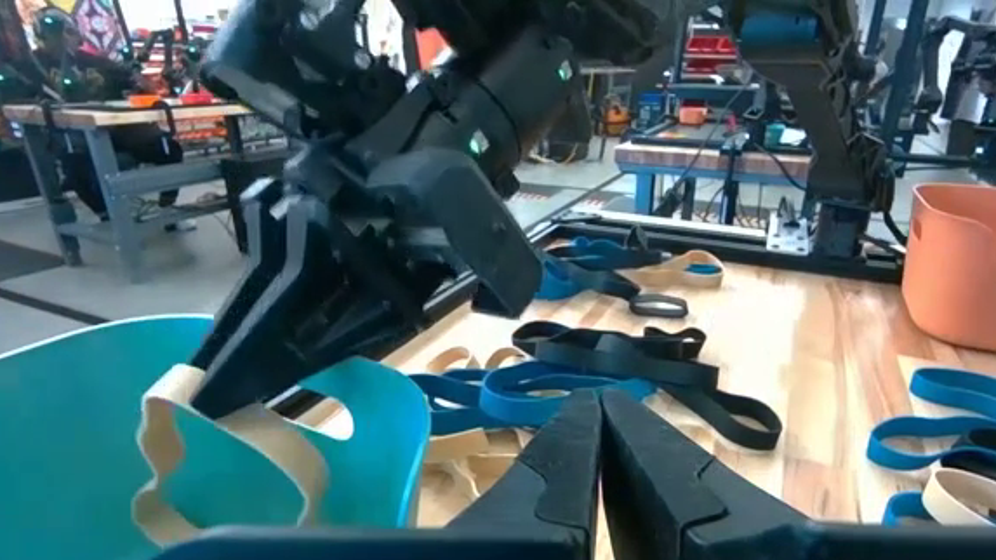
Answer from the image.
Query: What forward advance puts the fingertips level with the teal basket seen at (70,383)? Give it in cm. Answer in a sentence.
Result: Measured along the approach axis, the fingertips are short of the teal basket seen at (70,383) by 11.9 cm.
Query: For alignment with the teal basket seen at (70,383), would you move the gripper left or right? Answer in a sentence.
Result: In this image, the teal basket seen at (70,383) sits on the gripper's left.
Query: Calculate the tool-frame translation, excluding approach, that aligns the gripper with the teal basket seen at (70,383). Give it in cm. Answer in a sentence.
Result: To line the gripper up with the teal basket seen at (70,383) in its own frame, it should move 21.9 cm to the left and 5.4 cm down.
